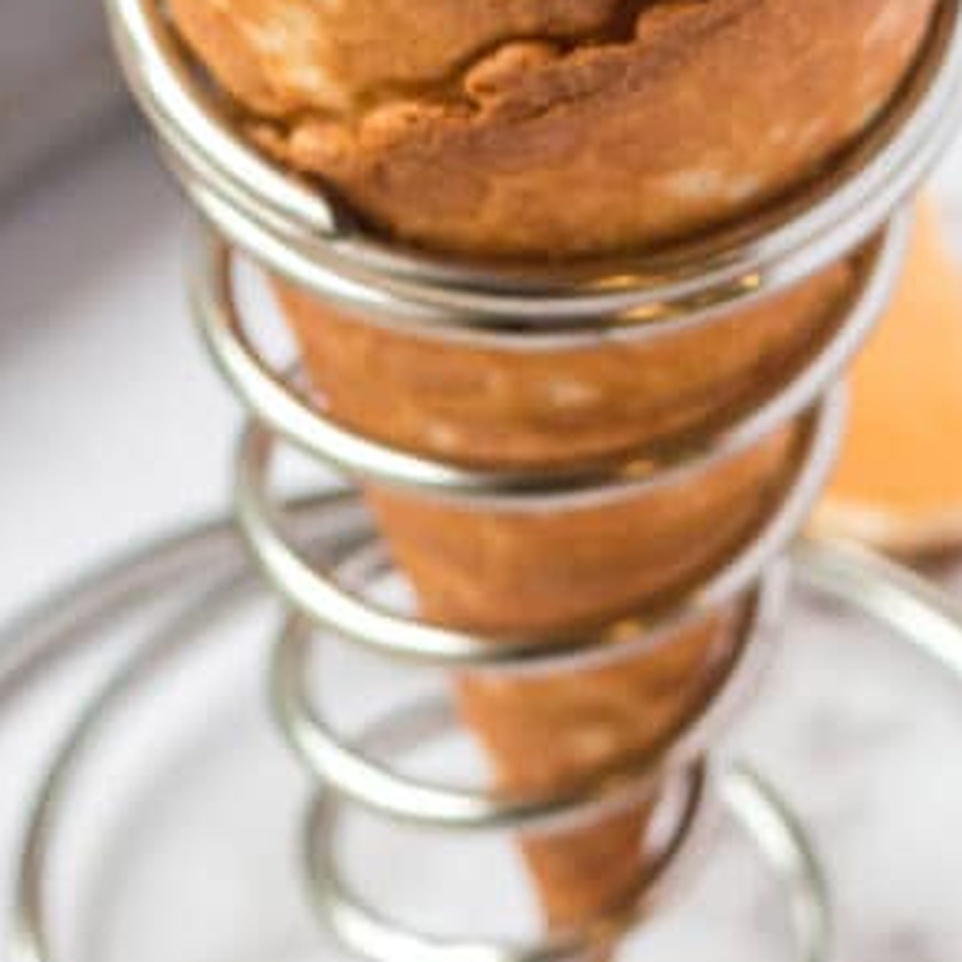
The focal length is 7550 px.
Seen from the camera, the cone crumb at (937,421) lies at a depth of 59.3cm.
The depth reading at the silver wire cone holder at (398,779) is 52.5cm.
